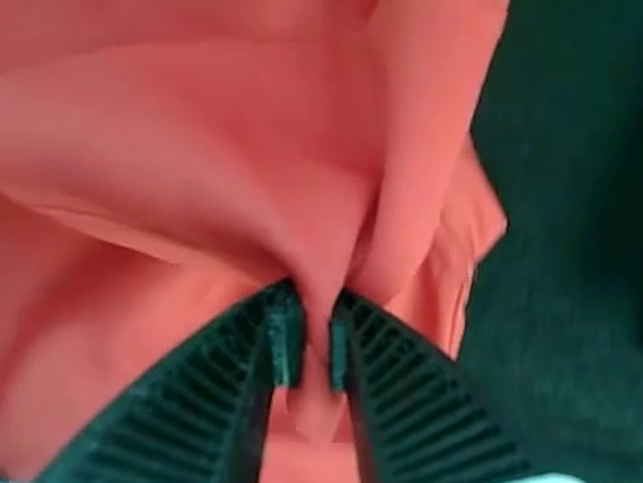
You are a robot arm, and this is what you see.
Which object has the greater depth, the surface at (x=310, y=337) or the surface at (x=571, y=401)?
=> surface at (x=571, y=401)
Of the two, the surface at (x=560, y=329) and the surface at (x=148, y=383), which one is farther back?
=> surface at (x=560, y=329)
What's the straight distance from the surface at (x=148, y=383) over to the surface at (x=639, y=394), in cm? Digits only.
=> 19.2
